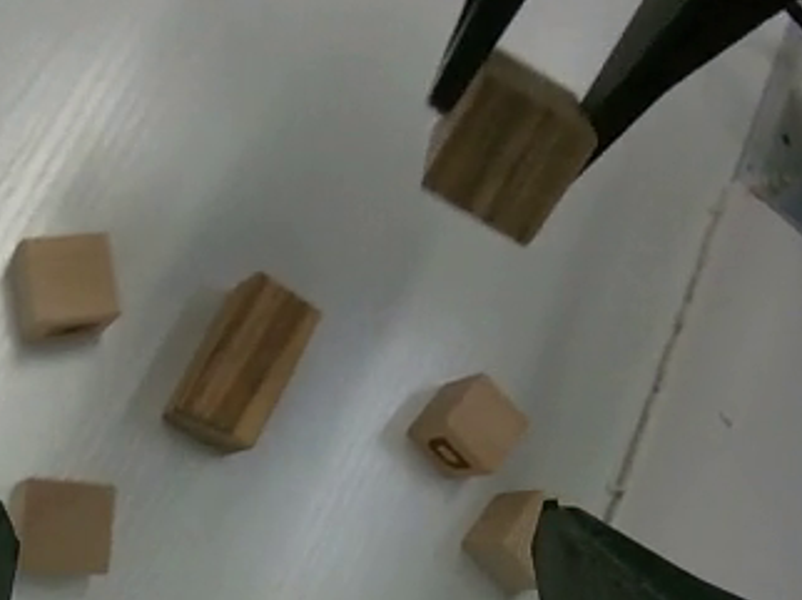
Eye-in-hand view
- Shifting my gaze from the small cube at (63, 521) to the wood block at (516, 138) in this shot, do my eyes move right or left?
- right
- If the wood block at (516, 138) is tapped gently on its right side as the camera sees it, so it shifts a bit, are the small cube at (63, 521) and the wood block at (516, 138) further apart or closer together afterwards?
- closer together
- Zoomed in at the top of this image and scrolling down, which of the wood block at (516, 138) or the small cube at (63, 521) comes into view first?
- the wood block
